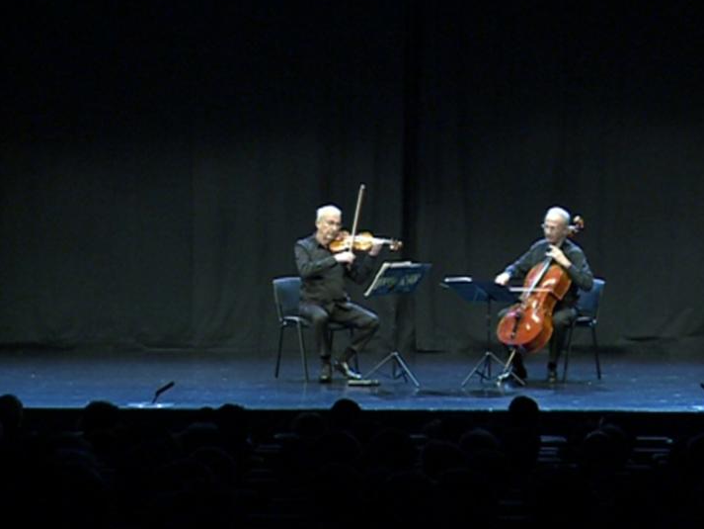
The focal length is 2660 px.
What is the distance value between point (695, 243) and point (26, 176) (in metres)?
5.75

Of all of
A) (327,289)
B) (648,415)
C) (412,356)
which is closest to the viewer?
(648,415)

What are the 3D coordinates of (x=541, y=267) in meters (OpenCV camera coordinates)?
(1.26, 0.02, 17.65)

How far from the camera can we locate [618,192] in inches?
894

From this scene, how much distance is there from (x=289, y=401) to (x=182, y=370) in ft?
13.2

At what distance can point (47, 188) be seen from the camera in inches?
895

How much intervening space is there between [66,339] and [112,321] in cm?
42

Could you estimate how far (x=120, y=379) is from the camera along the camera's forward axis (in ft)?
59.7

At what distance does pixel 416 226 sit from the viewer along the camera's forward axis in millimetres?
22807

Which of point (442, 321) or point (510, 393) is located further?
point (442, 321)

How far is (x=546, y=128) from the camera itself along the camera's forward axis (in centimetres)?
2264

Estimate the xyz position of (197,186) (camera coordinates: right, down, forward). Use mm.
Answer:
(-1313, -665, 22673)

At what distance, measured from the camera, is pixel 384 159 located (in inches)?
890

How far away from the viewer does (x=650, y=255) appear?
2278 cm

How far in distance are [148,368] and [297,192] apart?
11.2 feet

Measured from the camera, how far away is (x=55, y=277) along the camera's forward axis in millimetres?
22759

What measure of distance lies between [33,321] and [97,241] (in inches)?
34.9

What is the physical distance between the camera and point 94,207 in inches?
895

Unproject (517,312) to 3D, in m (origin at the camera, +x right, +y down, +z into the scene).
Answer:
(1.08, 0.32, 17.34)

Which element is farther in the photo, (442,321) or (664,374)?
(442,321)

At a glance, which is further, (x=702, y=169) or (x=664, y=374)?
(x=702, y=169)

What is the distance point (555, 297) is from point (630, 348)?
5340 millimetres

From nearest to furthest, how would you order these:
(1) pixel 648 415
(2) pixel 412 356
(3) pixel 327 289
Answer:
(1) pixel 648 415 → (3) pixel 327 289 → (2) pixel 412 356
